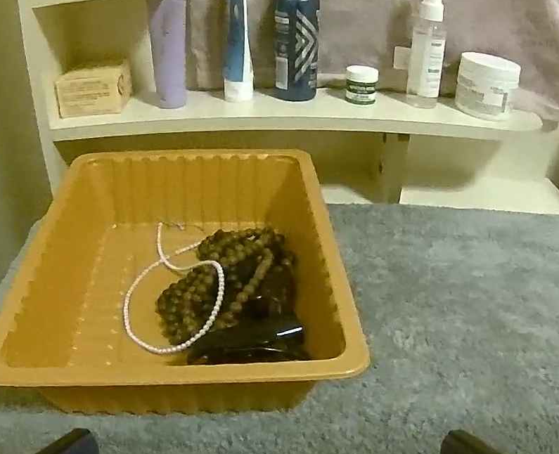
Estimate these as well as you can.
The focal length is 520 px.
What distance is pixel column 77, row 267 from the camera at?
~44 cm
Pixel column 295, row 351: more than 15 cm from the lens or not?
yes
Would you say pixel column 460, row 263 or pixel column 161, row 329 is farther from the camera?
pixel column 460, row 263
distance from camera to pixel column 291, row 292?
~41 cm
Let me know whether pixel column 537, row 372 is farther from the camera than 74 cm.
no
